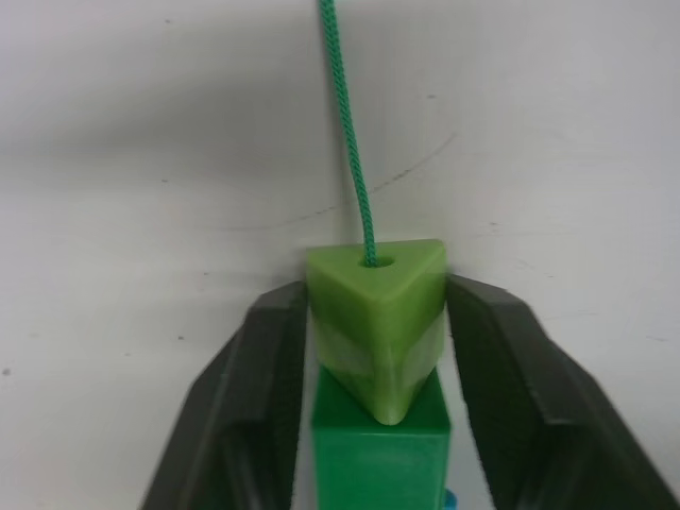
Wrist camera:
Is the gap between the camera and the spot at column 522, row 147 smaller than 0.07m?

no

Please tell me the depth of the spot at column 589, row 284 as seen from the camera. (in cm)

approximately 10.2cm

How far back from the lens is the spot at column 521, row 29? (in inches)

approximately 3.3in

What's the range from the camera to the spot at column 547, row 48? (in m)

approximately 0.085m

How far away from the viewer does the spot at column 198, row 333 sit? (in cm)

approximately 11.4cm

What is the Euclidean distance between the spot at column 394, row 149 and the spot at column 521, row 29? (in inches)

approximately 1.4in

